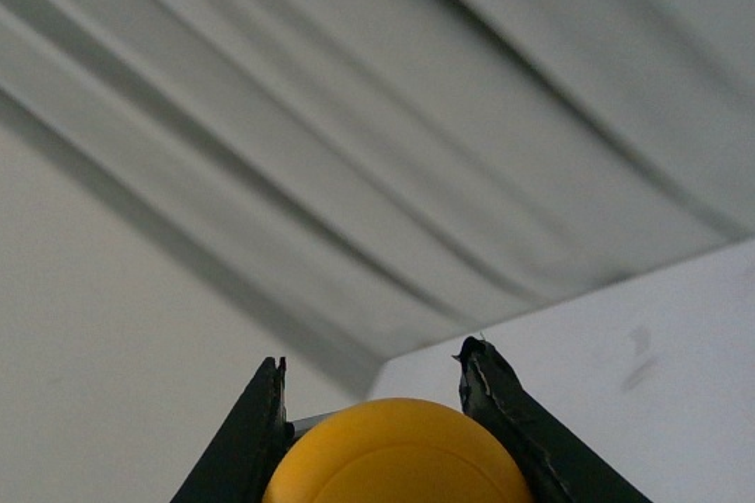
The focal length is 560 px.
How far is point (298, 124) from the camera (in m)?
0.590
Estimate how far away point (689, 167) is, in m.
0.449
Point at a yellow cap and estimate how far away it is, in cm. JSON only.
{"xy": [397, 485], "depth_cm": 6.8}
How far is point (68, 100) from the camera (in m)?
0.740
